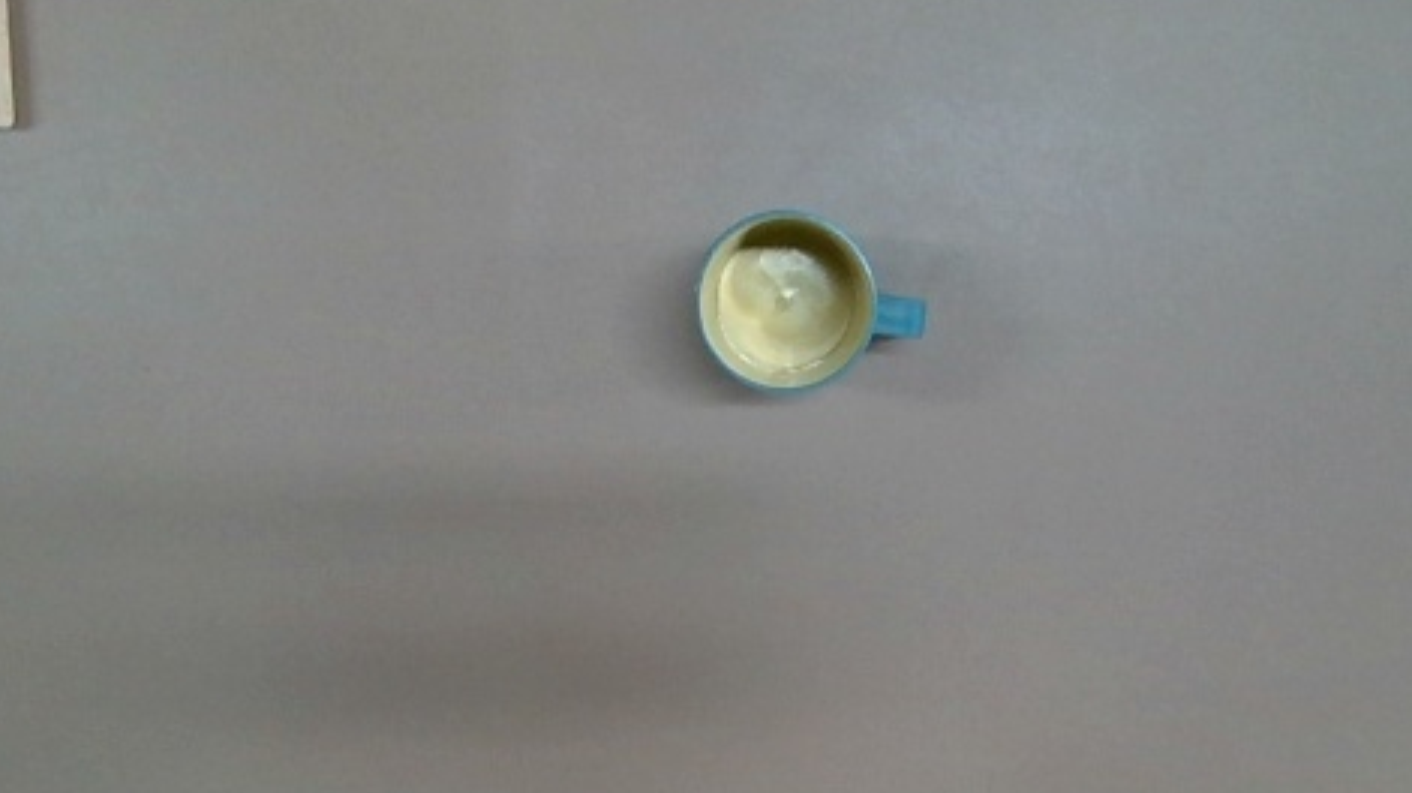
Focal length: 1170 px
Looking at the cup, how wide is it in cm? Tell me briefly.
Maybe 8.9 cm.

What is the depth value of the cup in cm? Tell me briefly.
61.0 cm or so.

